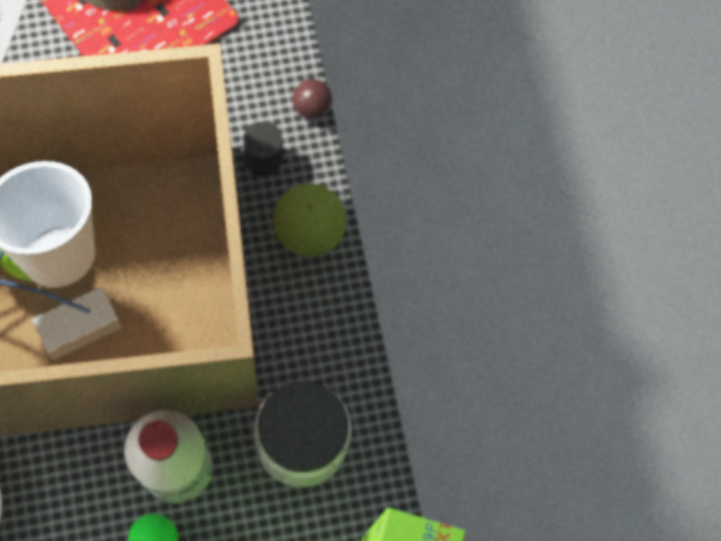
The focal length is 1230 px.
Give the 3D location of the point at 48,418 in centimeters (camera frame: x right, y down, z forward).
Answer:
(-27.0, 12.8, 105.6)

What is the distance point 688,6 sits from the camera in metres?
2.10

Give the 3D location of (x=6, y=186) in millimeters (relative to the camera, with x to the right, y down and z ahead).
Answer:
(-298, -71, 1025)

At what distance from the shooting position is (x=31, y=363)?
44.38 inches

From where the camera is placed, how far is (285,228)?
1126mm

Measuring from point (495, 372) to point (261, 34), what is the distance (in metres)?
0.84

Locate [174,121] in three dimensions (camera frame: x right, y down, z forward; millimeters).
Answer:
(-168, -135, 1102)

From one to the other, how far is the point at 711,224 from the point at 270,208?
104.1cm

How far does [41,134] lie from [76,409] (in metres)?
0.25

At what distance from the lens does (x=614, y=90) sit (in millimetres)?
2051

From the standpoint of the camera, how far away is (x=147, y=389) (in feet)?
3.25

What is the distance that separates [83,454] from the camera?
111.0cm

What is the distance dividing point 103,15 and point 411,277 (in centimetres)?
83.8

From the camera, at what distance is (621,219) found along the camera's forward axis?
78.26 inches

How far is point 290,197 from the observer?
1.13 meters

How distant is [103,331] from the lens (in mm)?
1123
